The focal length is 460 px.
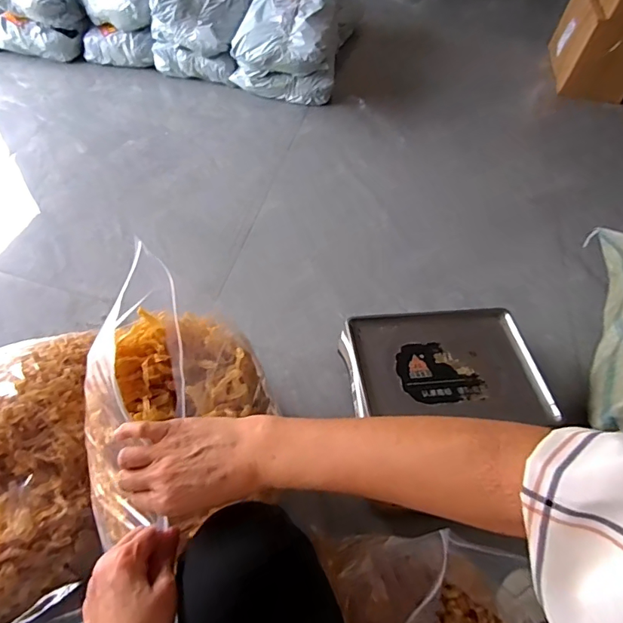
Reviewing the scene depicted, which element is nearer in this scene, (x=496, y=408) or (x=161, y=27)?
(x=496, y=408)

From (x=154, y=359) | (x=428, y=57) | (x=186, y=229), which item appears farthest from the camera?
(x=428, y=57)

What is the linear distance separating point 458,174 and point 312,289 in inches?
24.77

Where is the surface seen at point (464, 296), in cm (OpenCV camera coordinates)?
(35.6, -4.1, 113.3)

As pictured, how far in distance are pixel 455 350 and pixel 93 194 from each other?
3.242ft

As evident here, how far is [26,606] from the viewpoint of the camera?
0.578 metres

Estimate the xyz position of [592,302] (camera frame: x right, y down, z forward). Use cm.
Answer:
(63.3, -2.8, 112.3)

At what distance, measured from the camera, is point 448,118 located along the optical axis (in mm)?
1512

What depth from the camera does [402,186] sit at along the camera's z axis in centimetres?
133.5

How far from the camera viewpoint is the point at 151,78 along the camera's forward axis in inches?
60.86

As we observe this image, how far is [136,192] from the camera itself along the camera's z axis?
120.4 cm

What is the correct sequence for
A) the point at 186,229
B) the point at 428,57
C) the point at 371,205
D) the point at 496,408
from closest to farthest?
the point at 496,408 < the point at 186,229 < the point at 371,205 < the point at 428,57

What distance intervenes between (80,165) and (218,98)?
21.95 inches

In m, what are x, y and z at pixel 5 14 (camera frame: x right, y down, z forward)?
(-1.056, -1.024, 1.387)

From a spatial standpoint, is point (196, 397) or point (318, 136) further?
point (318, 136)

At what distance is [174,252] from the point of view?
110.5 cm

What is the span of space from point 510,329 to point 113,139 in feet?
3.960

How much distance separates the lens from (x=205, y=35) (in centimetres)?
138.3

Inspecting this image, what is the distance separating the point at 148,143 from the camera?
133.0cm

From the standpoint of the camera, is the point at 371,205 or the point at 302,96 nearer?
the point at 371,205

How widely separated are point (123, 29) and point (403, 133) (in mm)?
1023

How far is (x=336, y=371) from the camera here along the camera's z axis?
38.57 inches

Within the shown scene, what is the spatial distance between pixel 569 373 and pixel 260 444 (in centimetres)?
83.0
